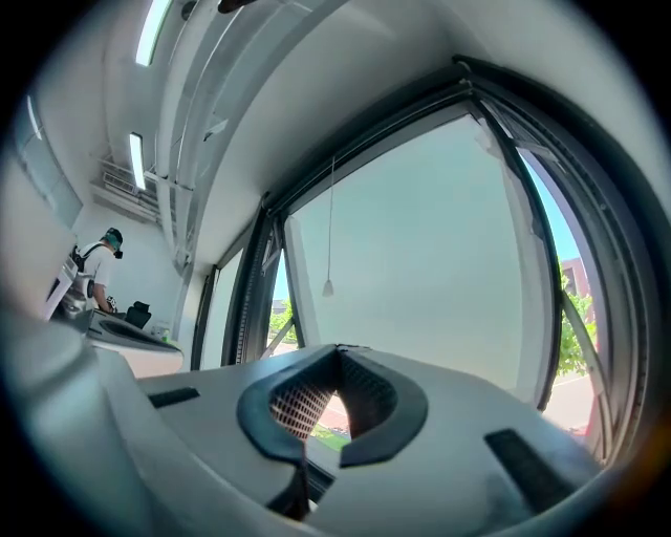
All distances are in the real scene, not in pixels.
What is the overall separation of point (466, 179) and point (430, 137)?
161 millimetres

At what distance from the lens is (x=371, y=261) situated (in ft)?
1.50

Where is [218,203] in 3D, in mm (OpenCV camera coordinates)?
(-691, -357, 769)

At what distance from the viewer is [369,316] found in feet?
1.51

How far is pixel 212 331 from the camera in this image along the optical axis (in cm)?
141.6

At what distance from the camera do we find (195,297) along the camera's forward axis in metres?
2.23

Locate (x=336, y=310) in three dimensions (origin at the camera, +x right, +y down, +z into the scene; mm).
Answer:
(-2, 162, 543)

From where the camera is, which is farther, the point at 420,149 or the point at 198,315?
the point at 198,315

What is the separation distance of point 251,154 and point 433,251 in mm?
733

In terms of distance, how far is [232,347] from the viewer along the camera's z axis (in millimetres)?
453

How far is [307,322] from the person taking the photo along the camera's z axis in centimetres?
63.3

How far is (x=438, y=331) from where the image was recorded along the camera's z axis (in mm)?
334

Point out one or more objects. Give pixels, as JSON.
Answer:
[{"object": "person", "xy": [100, 273]}]

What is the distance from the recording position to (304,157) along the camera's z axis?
1.812ft

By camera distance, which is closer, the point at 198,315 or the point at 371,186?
the point at 371,186

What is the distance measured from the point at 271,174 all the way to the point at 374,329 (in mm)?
743

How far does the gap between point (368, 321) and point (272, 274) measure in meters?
0.43
